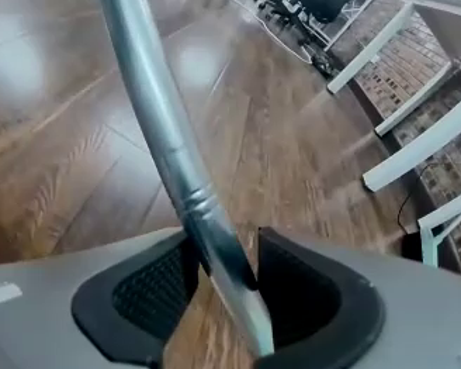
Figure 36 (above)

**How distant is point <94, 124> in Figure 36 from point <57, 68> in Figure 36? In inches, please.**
approx. 4.7 inches

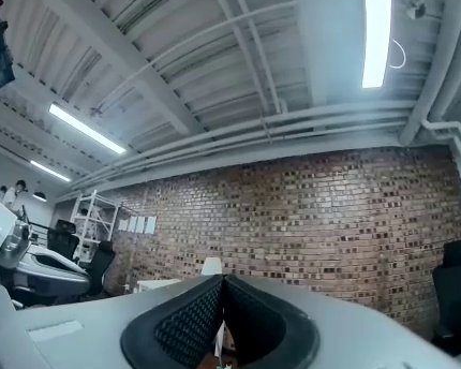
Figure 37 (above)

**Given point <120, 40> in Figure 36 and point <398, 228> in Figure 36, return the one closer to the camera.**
point <120, 40> in Figure 36

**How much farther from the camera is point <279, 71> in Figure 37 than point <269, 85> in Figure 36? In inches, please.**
37.4 inches

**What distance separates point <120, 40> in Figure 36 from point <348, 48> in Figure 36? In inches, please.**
approx. 114.2 inches

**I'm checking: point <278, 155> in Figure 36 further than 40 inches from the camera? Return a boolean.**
false

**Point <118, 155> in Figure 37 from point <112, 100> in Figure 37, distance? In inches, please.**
approx. 68.1 inches

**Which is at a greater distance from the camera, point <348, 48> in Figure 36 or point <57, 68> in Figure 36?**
point <348, 48> in Figure 36

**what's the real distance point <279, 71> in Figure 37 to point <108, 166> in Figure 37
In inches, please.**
approx. 139.5 inches

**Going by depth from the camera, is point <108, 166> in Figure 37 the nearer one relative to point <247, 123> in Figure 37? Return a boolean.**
false

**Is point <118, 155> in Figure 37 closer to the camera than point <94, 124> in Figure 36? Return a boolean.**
false

